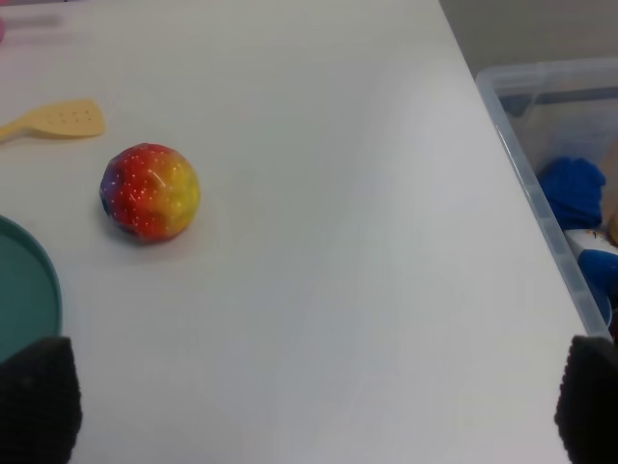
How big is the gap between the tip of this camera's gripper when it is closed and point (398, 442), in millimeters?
263

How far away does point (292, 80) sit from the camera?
1.835ft

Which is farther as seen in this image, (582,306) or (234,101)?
(234,101)

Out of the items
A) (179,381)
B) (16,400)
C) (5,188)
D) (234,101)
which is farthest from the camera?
(234,101)

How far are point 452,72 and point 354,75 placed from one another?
95mm

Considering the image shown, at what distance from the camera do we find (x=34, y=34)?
587 mm

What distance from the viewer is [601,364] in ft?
0.351

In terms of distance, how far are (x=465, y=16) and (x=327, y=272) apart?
422 millimetres

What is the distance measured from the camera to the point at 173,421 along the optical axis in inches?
14.27

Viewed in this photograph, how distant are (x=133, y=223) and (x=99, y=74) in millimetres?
216

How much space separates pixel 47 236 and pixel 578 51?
26.17 inches

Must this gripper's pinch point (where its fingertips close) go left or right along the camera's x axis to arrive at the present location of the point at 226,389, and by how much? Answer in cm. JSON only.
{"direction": "left", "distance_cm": 5.6}

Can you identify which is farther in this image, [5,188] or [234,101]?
[234,101]

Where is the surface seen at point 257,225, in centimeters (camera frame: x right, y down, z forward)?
(-4.2, -0.5, 45.4)

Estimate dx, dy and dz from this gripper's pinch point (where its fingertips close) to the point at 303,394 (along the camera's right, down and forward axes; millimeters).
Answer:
(-7, 73, 254)

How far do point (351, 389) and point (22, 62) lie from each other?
437 millimetres

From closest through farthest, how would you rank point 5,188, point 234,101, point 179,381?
1. point 179,381
2. point 5,188
3. point 234,101

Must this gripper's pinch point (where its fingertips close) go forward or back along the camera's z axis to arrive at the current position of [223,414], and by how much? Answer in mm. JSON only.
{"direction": "forward", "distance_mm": 246}

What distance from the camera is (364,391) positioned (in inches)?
14.86

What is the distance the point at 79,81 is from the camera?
549 millimetres

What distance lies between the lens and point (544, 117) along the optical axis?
0.625m

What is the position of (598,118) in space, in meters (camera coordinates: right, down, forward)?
(0.311, -0.124, 0.643)

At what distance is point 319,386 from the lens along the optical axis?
378mm

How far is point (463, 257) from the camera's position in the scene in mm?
442

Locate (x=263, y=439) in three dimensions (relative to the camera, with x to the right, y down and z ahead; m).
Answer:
(-0.029, 0.125, 0.358)
